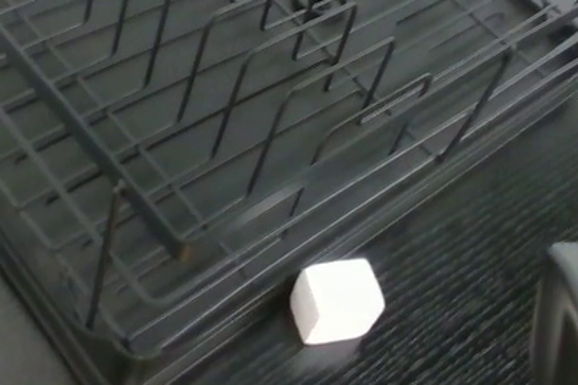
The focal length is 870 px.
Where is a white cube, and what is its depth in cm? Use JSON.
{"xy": [336, 300], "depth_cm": 43.0}
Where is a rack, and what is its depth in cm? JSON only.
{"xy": [178, 65], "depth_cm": 55.0}
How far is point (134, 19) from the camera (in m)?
0.569
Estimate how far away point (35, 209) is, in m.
0.444
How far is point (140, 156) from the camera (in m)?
0.492
